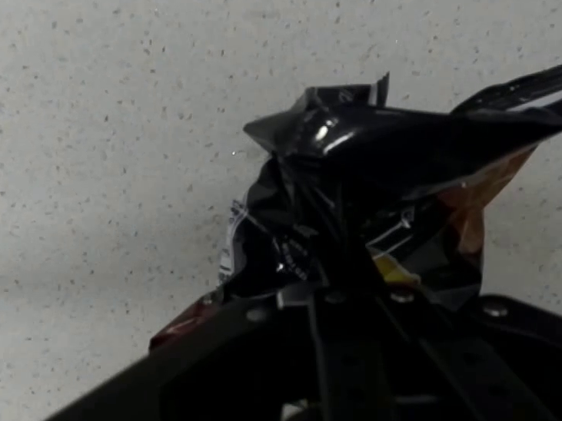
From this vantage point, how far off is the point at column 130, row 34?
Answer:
27.7 centimeters.
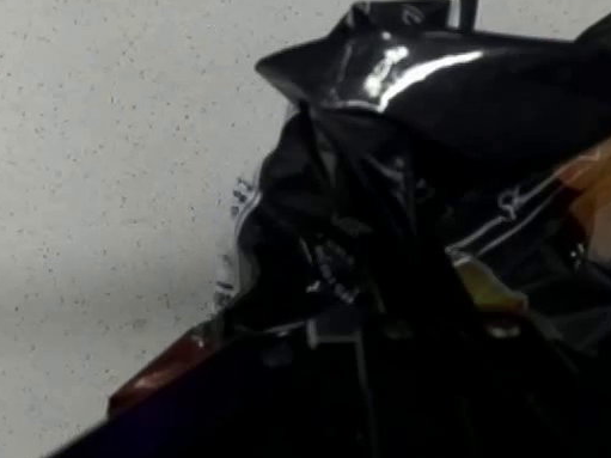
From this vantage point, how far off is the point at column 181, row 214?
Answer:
57.7 centimeters.
